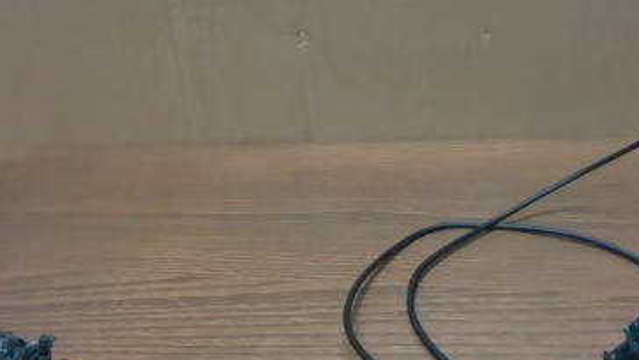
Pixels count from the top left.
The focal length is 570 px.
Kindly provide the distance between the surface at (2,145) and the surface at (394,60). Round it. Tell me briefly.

distance from the surface at (2,145) to the surface at (394,60) is roughly 54 centimeters

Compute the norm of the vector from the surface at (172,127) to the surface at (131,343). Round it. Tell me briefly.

distance from the surface at (172,127) to the surface at (131,343) is roughly 36 centimeters

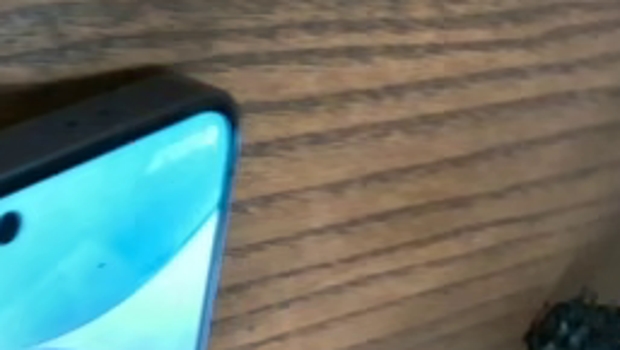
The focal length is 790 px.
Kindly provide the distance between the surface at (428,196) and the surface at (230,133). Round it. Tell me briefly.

distance from the surface at (428,196) to the surface at (230,133) is roughly 6 centimeters

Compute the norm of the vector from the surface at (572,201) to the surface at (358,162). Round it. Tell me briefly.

distance from the surface at (572,201) to the surface at (358,162) is roughly 8 centimeters

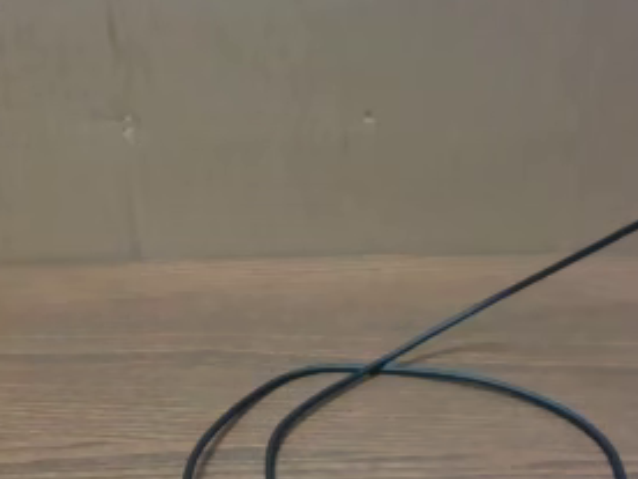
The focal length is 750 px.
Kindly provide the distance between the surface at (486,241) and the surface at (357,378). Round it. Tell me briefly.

distance from the surface at (486,241) to the surface at (357,378) is roughly 22 centimeters

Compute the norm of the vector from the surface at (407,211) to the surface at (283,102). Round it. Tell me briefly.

distance from the surface at (407,211) to the surface at (283,102) is roughly 13 centimeters

